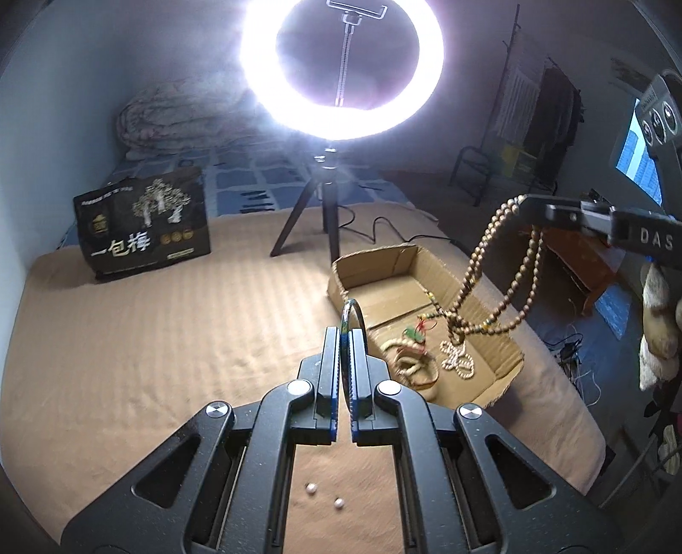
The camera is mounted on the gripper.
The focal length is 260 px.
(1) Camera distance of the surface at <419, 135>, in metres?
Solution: 1.727 m.
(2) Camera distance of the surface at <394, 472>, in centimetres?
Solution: 21.0 cm.
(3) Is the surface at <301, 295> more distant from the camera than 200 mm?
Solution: Yes.
